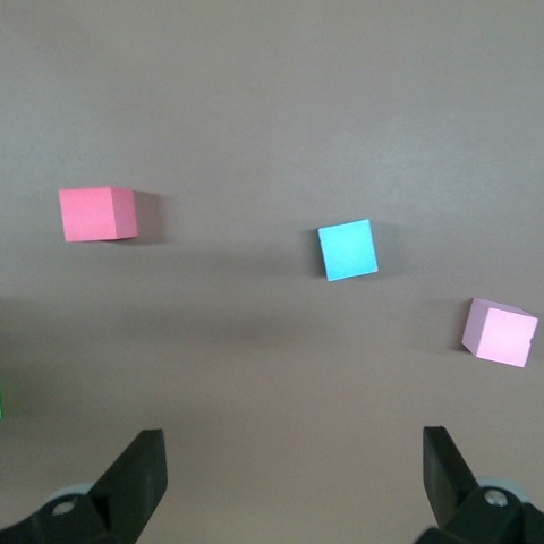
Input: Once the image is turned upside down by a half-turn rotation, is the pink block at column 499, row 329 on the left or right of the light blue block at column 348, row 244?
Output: Left
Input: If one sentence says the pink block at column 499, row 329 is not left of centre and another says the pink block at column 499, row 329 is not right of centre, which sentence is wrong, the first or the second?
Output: The second
